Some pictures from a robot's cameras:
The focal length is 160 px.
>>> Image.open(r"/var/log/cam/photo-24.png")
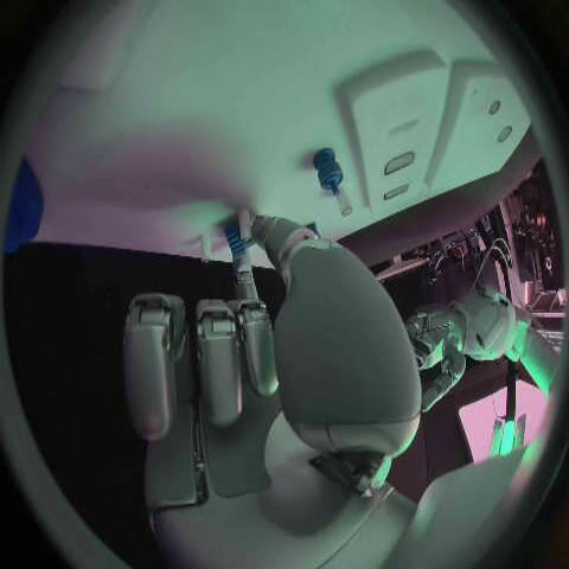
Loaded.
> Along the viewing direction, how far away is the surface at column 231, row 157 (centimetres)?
7.2
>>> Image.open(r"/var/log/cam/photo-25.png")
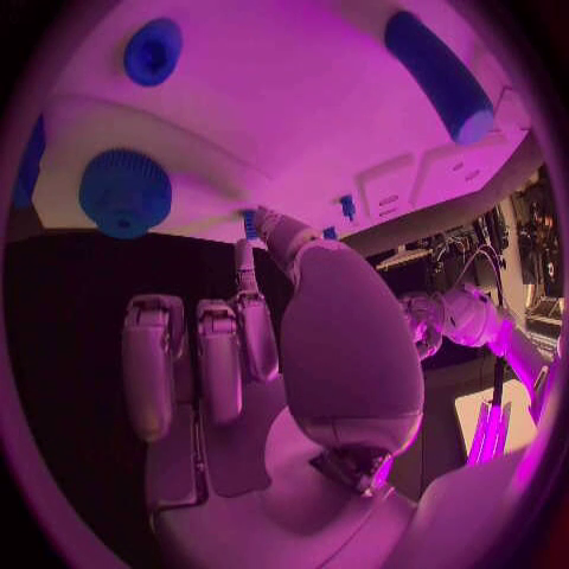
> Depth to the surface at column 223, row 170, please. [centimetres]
9.3
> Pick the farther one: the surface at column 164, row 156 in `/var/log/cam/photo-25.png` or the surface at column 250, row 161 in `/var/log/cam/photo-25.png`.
surface at column 250, row 161 in `/var/log/cam/photo-25.png`
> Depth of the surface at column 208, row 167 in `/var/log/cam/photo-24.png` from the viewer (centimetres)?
7.3
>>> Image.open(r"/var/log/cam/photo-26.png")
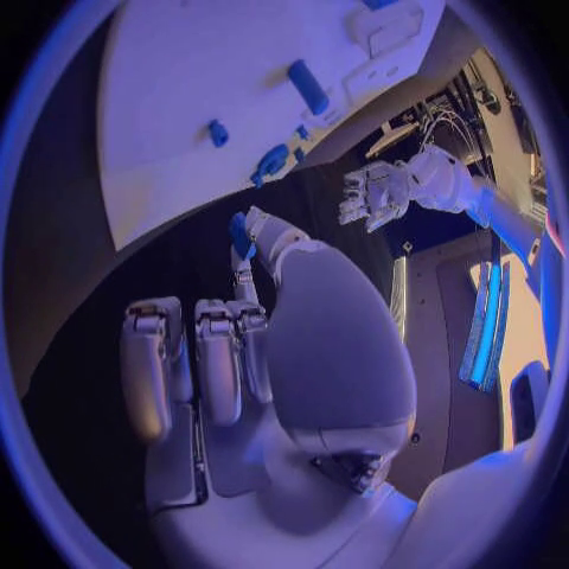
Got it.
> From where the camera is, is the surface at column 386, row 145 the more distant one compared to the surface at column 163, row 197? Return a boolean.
True
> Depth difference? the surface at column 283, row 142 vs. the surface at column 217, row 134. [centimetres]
11.5
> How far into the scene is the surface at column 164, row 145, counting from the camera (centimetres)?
7.0
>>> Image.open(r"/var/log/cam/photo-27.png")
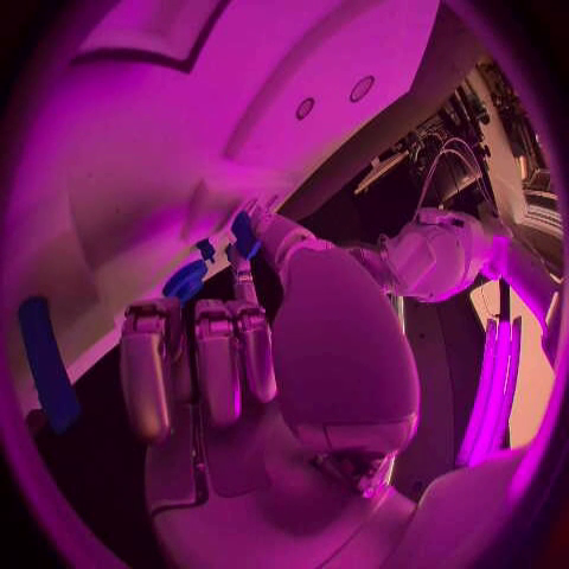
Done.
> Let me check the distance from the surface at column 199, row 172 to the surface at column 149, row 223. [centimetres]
3.9
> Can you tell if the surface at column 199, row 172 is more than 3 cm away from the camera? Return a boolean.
True
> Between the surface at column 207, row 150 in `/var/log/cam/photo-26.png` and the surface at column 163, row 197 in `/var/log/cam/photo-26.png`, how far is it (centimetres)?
5.6
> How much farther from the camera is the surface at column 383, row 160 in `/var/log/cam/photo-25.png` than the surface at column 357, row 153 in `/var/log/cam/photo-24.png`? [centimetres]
2.1
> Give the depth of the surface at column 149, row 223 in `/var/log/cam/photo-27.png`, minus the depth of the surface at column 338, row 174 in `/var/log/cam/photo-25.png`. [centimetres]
-4.6
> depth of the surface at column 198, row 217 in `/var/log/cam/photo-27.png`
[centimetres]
10.8
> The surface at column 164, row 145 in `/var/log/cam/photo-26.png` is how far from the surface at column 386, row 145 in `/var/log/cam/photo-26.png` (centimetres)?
172.7
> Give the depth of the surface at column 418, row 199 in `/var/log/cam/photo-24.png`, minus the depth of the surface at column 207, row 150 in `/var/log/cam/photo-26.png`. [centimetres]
2.8
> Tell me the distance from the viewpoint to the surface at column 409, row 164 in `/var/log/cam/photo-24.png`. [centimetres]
8.1
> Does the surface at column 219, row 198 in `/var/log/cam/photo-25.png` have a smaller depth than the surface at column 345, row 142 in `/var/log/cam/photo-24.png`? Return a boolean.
False
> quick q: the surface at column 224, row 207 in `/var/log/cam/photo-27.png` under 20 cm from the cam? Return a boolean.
True
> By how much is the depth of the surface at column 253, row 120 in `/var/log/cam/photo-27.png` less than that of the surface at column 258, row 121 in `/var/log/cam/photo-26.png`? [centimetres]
5.6
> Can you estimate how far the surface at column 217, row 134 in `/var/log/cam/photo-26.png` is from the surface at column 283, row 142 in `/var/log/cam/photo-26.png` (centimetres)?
15.1
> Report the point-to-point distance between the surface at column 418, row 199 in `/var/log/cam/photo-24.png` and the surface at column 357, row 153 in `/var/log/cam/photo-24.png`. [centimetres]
13.3
